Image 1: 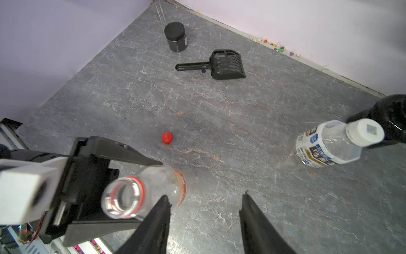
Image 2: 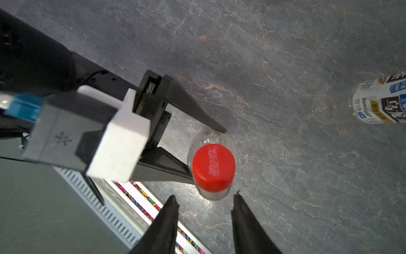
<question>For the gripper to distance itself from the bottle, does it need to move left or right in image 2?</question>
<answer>Left</answer>
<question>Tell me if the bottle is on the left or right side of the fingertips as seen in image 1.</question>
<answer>Left</answer>
